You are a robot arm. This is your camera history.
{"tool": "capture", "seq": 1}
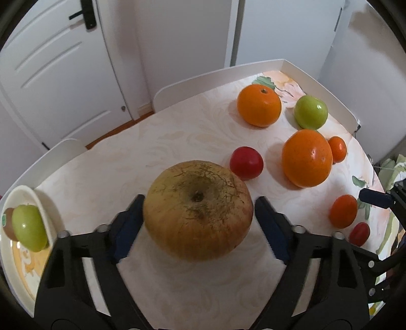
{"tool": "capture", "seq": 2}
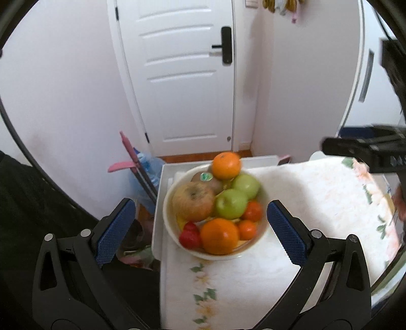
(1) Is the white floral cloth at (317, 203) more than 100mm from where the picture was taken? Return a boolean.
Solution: true
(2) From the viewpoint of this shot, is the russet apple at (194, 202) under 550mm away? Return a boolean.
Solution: true
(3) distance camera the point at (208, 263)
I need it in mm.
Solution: 214
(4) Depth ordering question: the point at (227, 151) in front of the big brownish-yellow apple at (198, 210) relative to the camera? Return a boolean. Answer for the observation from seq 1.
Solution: false
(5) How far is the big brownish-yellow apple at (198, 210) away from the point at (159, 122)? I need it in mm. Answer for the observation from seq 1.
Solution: 138
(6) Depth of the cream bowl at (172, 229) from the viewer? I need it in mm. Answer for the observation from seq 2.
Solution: 237
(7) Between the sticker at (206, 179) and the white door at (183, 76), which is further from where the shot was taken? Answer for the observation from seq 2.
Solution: white door
